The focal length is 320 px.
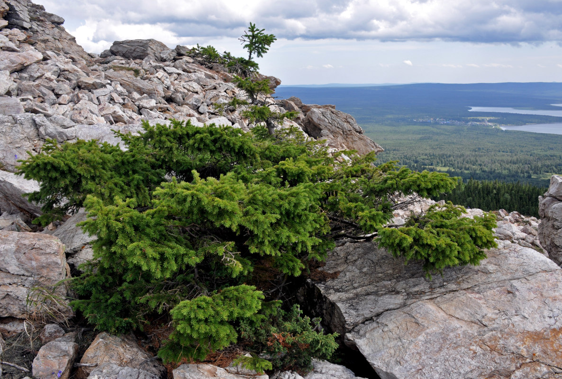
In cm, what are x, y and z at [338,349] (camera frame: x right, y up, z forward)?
(150, -415, 841)

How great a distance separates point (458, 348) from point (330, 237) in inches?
157

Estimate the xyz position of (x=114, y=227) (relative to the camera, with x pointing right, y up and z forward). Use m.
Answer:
(-3.02, -0.68, 5.89)

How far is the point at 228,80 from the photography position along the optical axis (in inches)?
1195

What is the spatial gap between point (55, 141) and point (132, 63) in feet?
79.0

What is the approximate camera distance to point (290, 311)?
938cm

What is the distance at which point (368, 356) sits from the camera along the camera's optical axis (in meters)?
7.43

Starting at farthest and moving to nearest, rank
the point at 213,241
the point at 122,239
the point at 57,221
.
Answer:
the point at 57,221
the point at 213,241
the point at 122,239

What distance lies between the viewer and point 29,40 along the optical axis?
967 inches

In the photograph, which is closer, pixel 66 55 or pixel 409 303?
pixel 409 303

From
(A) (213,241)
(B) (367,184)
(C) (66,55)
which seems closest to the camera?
(A) (213,241)

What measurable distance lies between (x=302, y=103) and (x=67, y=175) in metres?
26.0

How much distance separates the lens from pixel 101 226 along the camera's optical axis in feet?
18.9

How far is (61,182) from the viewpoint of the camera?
782 cm

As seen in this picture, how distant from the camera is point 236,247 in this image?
789 cm

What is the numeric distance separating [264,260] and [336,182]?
3.35 meters

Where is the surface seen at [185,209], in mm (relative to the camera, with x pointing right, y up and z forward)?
(-1762, -363, 5980)

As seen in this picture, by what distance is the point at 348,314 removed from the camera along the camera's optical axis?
27.3ft

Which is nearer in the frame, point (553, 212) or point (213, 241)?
point (213, 241)

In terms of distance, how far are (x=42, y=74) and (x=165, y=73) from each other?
9.14 meters

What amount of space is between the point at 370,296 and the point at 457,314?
204 centimetres

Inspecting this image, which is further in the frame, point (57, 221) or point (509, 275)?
point (57, 221)

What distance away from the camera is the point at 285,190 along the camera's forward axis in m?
7.62
